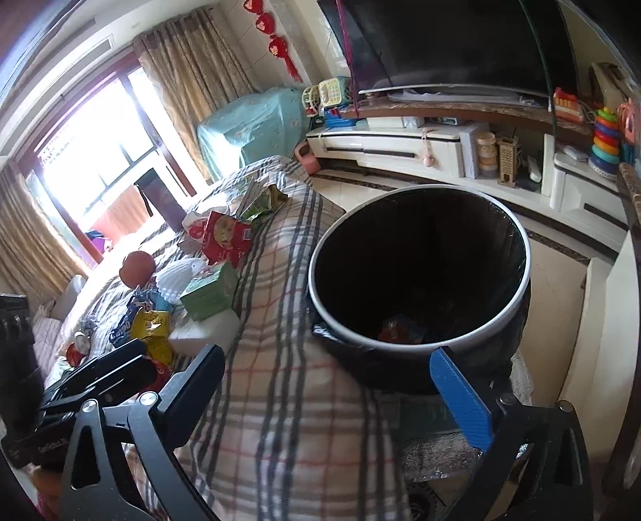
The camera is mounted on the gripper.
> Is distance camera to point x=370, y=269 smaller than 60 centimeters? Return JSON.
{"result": true}
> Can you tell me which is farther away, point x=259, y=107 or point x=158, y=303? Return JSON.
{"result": "point x=259, y=107"}
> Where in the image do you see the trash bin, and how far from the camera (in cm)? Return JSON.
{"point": [421, 280], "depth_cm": 31}
